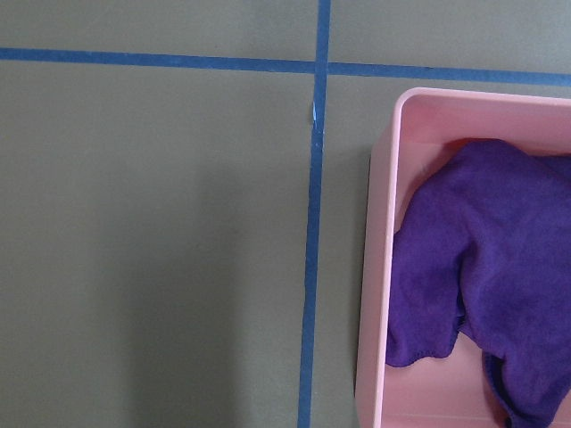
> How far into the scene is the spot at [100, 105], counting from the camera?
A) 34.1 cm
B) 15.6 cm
A
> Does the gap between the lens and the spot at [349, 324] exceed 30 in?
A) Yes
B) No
B
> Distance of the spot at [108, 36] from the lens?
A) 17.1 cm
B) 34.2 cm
B
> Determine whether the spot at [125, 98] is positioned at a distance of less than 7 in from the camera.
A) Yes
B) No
B
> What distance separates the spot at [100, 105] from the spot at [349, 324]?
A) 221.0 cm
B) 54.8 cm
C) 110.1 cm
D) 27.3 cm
D
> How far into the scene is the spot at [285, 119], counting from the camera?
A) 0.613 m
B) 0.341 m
B
